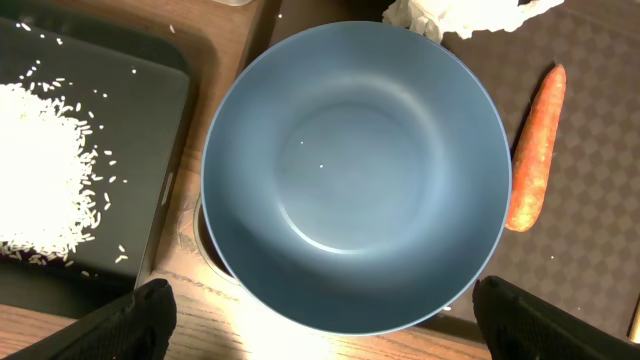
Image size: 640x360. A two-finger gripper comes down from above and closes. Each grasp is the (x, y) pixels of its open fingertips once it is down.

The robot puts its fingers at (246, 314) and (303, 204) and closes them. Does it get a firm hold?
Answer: Yes

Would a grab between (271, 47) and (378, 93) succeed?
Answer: No

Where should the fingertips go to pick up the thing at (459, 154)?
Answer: [[236, 65], [305, 150]]

